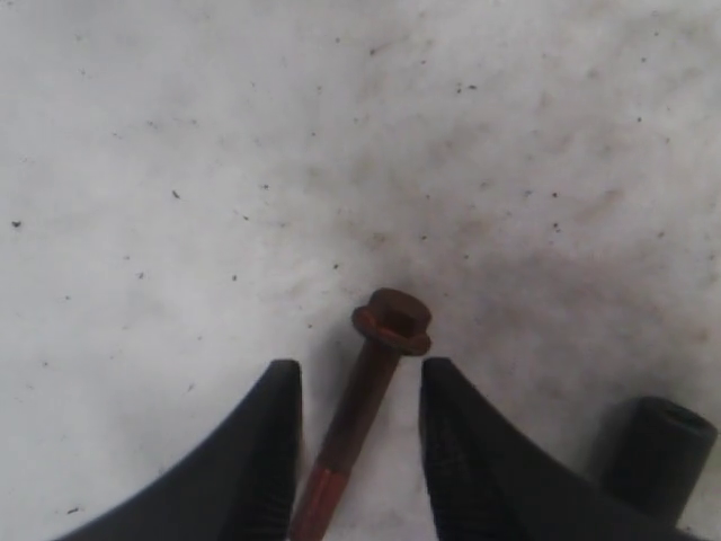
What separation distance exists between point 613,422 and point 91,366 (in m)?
0.14

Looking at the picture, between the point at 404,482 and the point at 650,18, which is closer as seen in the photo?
the point at 650,18

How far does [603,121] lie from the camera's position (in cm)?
13.2

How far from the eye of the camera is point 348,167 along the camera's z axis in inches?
5.25

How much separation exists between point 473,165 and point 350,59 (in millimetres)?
38

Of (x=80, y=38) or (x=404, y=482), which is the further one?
(x=404, y=482)

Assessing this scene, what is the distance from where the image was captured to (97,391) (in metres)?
0.14

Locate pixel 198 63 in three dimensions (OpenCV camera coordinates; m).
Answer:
(-0.038, -0.042, 0.128)

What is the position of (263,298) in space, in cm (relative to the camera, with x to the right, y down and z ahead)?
(-2.5, 1.3, 14.0)

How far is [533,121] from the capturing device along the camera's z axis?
13.2cm

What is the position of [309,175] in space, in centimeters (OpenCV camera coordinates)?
(-1.3, -1.7, 13.4)

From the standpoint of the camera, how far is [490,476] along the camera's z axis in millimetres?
74

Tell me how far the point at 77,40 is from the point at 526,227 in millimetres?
115

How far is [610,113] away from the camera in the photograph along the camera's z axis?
0.13 metres

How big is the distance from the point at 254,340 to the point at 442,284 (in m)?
0.05

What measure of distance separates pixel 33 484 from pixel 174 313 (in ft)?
0.21

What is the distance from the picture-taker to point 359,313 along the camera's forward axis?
13.1 cm

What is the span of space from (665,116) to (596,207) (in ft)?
0.09

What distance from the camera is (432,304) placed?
0.14 m

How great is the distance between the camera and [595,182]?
0.442ft
